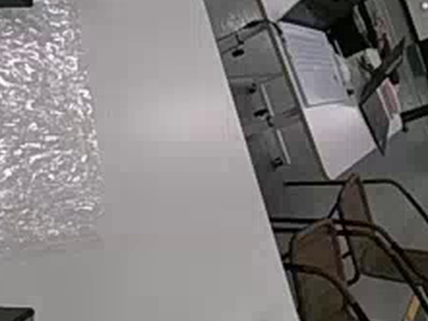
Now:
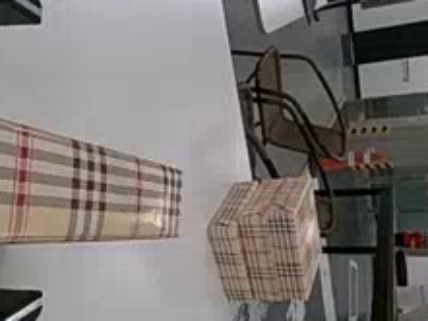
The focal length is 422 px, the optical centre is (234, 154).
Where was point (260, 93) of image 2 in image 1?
[345, 225]
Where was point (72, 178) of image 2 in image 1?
out of view
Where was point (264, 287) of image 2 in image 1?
out of view
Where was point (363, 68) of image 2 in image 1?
out of view
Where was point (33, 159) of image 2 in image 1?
out of view
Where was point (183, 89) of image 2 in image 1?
[217, 291]
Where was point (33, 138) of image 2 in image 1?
out of view
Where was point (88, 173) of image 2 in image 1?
out of view
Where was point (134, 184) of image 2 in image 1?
out of view
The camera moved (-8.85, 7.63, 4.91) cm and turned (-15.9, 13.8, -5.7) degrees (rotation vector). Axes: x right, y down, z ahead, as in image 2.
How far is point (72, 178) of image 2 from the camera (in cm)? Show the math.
Match in image 1: out of view, so can't triangulate
Depth ≈ 12.1 cm
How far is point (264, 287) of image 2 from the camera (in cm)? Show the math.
Match in image 1: out of view, so can't triangulate
Depth ≈ 45.3 cm
